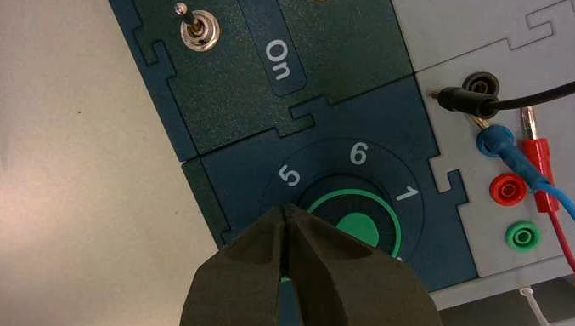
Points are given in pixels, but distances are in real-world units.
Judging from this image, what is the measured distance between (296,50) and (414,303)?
0.111 meters

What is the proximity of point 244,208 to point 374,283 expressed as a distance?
99 millimetres

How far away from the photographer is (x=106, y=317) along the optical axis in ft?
0.956

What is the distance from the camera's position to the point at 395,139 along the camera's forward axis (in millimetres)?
160

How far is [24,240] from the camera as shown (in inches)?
10.92

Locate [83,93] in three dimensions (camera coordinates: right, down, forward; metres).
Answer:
(-0.146, -0.050, 0.247)

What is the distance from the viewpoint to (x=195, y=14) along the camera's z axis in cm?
14.4

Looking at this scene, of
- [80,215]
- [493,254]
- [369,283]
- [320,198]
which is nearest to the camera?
[369,283]

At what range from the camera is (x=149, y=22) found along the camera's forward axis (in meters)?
0.151

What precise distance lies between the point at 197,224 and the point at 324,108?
155mm

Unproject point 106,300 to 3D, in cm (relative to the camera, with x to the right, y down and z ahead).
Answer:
(-14.8, 11.3, 28.8)

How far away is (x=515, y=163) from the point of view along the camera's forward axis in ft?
0.456

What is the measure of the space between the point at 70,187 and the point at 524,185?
0.938 feet

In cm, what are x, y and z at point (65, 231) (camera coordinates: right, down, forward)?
(-17.5, 5.4, 27.4)

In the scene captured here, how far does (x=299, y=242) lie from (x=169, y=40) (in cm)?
10.3

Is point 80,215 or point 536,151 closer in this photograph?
point 536,151

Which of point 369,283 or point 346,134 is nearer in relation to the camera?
point 369,283

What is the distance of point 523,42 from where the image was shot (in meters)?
0.149

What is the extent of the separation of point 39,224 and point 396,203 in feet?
0.882

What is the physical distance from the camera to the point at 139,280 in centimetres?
28.2

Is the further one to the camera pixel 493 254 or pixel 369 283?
pixel 493 254

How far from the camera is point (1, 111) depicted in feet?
0.826

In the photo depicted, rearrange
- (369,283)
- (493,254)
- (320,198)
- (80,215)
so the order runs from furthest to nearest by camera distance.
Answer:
1. (80,215)
2. (493,254)
3. (320,198)
4. (369,283)
